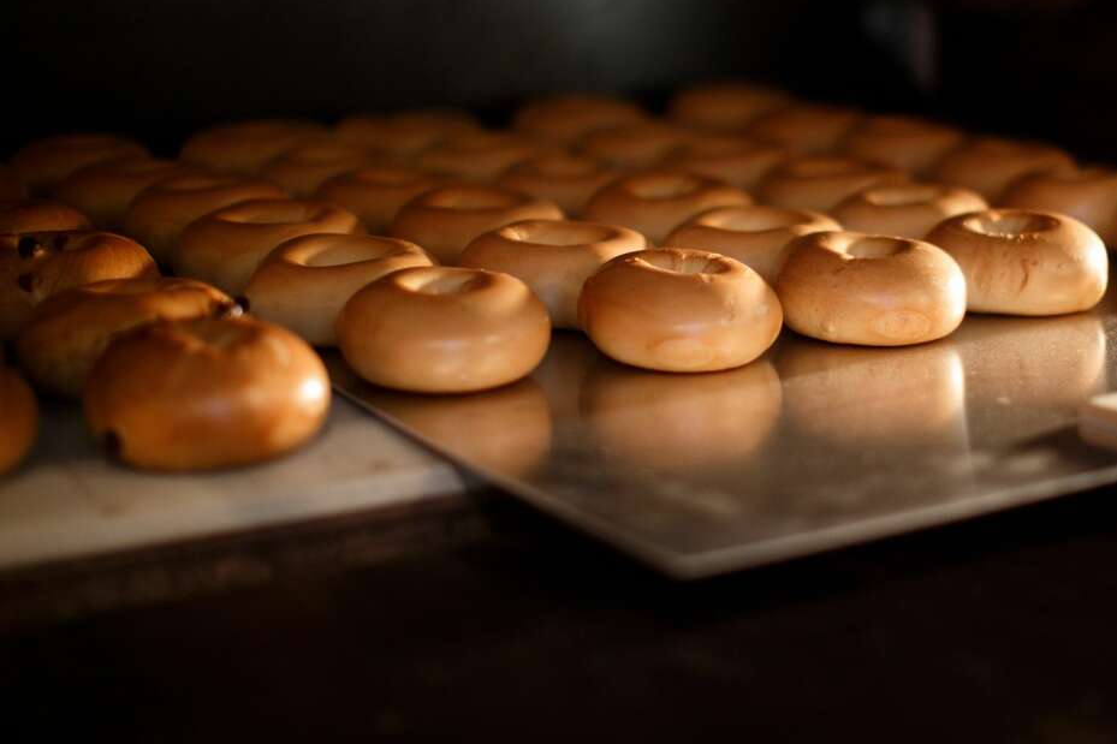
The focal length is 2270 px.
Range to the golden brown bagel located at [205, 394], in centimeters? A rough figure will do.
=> Approximately 99 centimeters.
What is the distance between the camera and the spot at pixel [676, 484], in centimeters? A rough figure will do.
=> Estimated at 98 centimeters.
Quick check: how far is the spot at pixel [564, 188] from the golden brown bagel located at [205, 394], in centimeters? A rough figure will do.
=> It comes to 46 centimeters.
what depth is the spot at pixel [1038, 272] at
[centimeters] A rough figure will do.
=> Close to 121 centimeters.
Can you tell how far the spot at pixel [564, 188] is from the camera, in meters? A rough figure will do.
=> It's roughly 1.42 meters from the lens.
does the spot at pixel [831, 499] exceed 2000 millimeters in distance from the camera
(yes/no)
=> No
